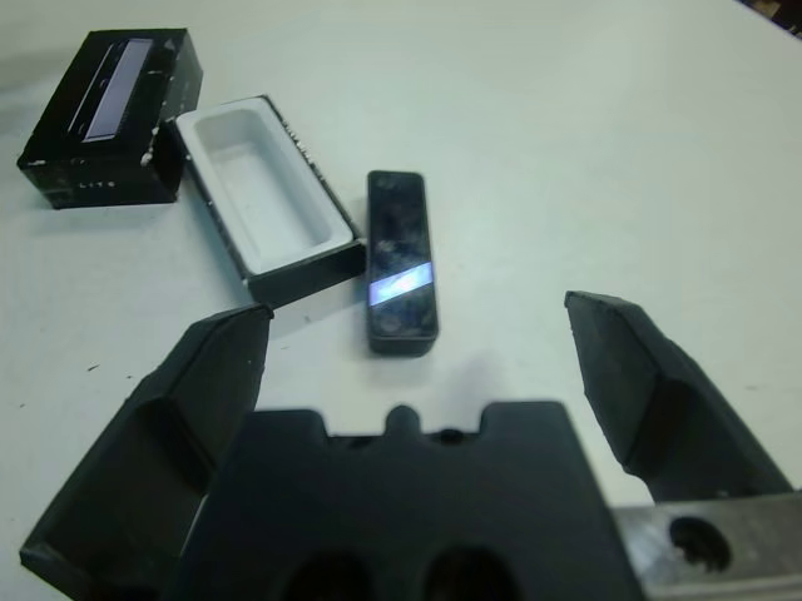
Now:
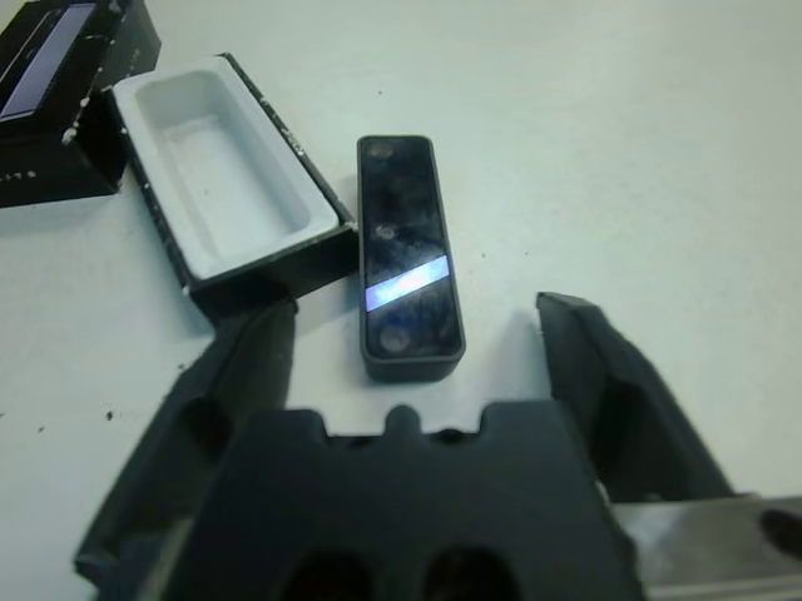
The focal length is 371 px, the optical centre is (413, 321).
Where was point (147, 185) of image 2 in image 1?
[210, 203]
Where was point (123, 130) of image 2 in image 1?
[188, 157]
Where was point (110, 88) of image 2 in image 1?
[173, 119]
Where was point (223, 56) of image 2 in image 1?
[262, 98]
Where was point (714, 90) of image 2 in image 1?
[665, 135]
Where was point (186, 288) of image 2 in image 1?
[245, 281]
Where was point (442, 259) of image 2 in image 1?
[428, 268]
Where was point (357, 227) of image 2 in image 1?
[366, 241]
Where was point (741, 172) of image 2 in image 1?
[674, 206]
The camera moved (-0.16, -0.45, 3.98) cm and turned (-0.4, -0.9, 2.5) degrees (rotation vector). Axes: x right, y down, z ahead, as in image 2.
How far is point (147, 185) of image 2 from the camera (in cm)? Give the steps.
Same point in image 1: (210, 203)
Lens distortion: small
Corrected for the turn = (210, 203) rotated by (0.4, 0.9, -2.5) degrees = (212, 210)
Parallax in x = 212 - 147 = 65 px
Pixels from centre = 212 - 413 = -201 px
Depth = (focal length × move right - pixels from centre × move ahead) / parallax = (371 × (-0.16) - (-201) × 3.98) / 65 = (-59.36 - (-799.98)) / 65 = 740.62 / 65 = 11.4 cm
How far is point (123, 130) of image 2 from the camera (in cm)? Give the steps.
Same point in image 1: (188, 157)
Lens distortion: small
Corrected for the turn = (188, 157) rotated by (0.4, 0.9, -2.5) degrees = (188, 165)
Parallax in x = 188 - 123 = 65 px
Pixels from centre = 188 - 413 = -225 px
Depth = (focal length × move right - pixels from centre × move ahead) / parallax = (371 × (-0.16) - (-225) × 3.98) / 65 = (-59.36 - (-895.5)) / 65 = 836.14 / 65 = 12.9 cm
